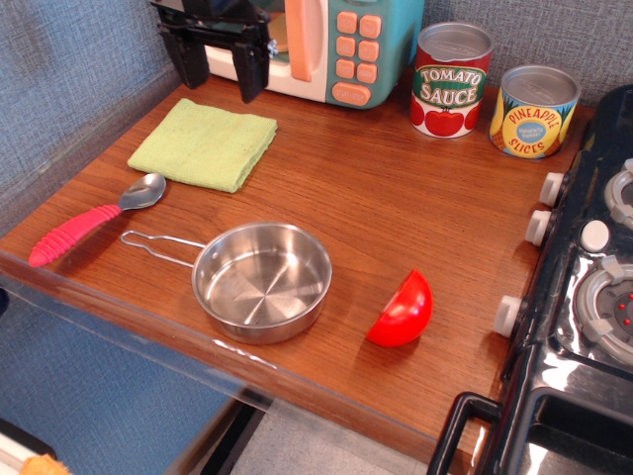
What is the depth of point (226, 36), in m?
0.437
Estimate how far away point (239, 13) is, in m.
0.420
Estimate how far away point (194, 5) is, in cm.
42.0
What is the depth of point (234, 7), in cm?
42.7
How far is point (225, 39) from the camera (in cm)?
43.6
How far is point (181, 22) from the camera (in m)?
0.455
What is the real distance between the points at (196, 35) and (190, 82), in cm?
4.2
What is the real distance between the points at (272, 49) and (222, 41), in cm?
4.0
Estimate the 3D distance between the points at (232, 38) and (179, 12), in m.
0.042
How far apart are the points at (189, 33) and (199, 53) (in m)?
0.028
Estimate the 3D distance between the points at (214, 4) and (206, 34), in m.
0.032
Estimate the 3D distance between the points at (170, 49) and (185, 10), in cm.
4.1
